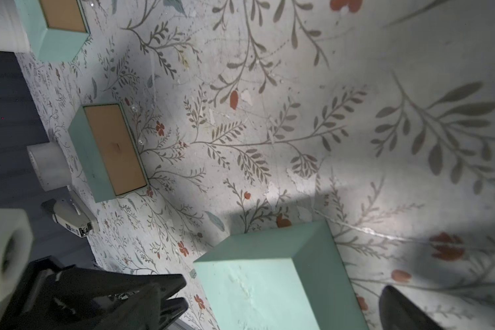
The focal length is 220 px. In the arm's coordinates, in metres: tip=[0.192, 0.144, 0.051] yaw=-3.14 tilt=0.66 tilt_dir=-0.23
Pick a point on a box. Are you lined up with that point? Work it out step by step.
Box: at (273, 278)
Going straight down, the gripper lands at: (283, 286)
Offset right in the image ≈ -0.005 m
Offset up in the image ≈ 0.002 m
Image right, in the arm's axes = (cos(yaw), sin(yaw)) = (cos(-3.14), sin(-3.14)) = (-1.000, -0.002)
Image up, in the arm's axes = (-sin(yaw), cos(yaw)) = (0.002, -1.000)
Move = offset right · image right + offset up · image up = -0.005 · (-1.000, -0.002) + 0.002 · (0.002, -1.000) = (0.005, -0.002) m
New position = tip + move = (0.192, 0.144) + (0.005, -0.002) = (0.197, 0.142) m
Length of the move = √(0.005² + (-0.002)²) = 0.005 m
Lined up (within 0.02 m)? 0.005 < 0.02, so yes
